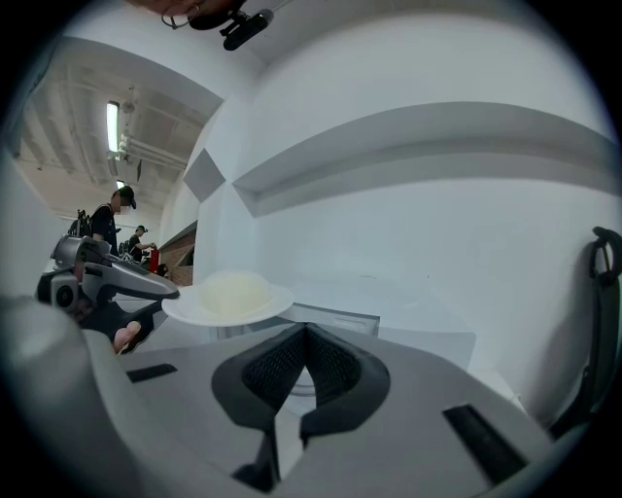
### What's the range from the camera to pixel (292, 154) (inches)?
Close to 19.2 inches.

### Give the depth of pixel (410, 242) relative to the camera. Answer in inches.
14.8 inches or so.

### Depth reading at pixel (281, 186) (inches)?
Roughly 26.8 inches from the viewpoint.

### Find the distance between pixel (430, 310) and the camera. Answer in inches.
The depth is 12.8 inches.

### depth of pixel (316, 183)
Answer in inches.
It's about 22.6 inches away.

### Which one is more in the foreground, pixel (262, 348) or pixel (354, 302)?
pixel (262, 348)

